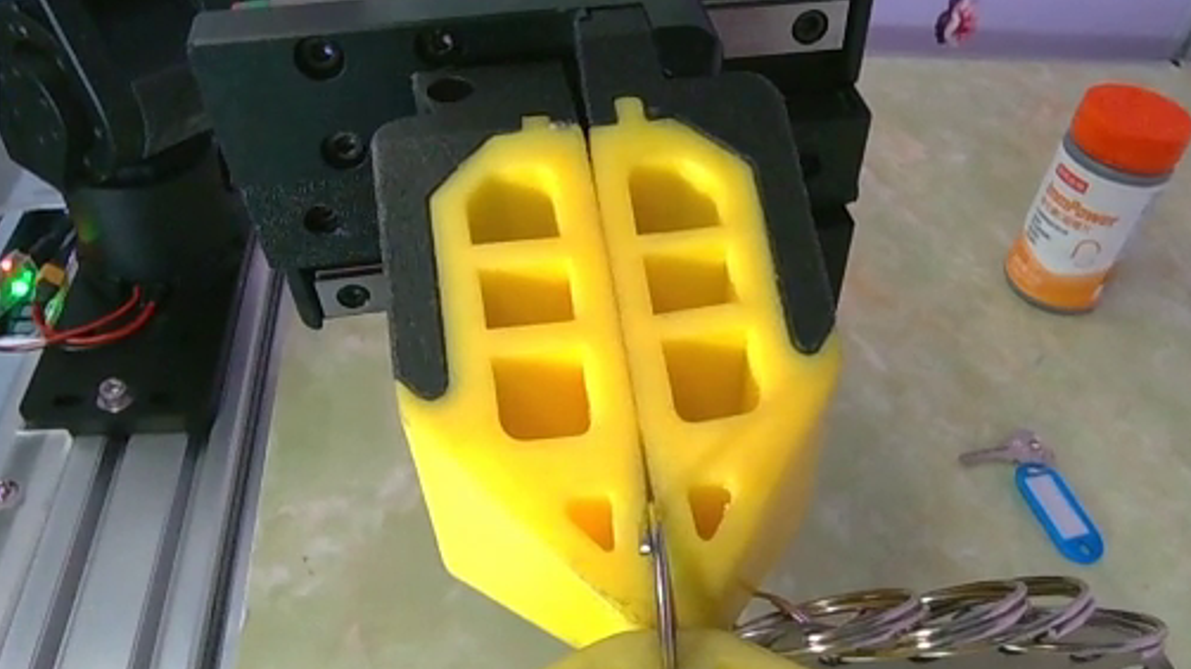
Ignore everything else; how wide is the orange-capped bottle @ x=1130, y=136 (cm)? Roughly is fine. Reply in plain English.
That'd be about 5 cm.
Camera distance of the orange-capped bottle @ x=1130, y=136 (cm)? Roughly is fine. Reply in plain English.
The orange-capped bottle @ x=1130, y=136 sits about 41 cm away.
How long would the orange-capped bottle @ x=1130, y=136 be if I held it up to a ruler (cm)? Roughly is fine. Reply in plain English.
Best guess, 12 cm.
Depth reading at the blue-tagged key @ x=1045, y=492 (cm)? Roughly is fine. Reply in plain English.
Roughly 39 cm.
